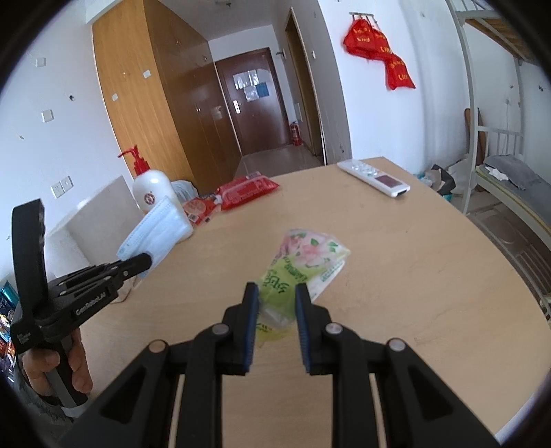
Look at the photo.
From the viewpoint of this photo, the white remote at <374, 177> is 0.360 m away.
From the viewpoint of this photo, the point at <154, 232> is 0.207 m away.
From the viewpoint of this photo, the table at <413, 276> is 0.197 m away.
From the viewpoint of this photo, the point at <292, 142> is 3.828 m away.
